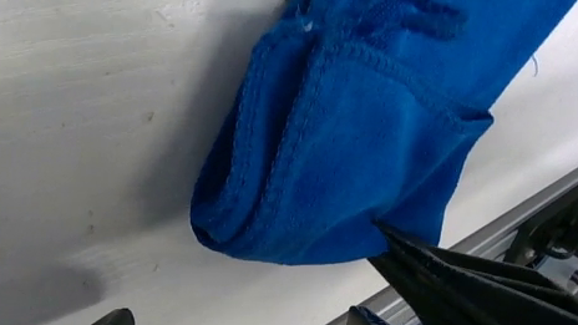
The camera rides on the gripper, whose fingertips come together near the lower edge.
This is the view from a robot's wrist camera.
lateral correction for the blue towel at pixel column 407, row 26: right
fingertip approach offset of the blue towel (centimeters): 7
